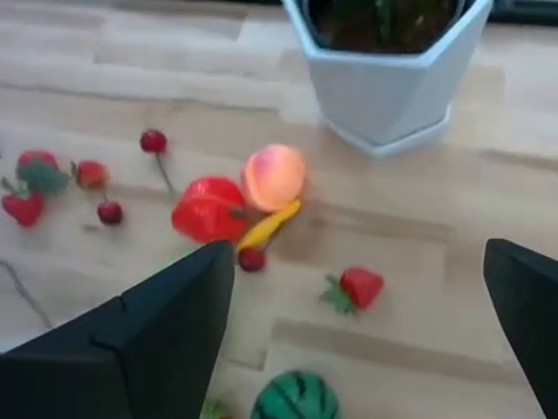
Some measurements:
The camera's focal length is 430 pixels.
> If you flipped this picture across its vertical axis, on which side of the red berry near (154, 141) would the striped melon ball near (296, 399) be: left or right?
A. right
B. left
B. left
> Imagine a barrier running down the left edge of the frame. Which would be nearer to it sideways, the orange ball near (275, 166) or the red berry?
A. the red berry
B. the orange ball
A. the red berry
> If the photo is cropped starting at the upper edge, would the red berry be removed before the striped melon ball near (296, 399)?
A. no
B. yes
B. yes
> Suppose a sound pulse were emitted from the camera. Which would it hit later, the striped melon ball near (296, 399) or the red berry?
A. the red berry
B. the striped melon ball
A. the red berry
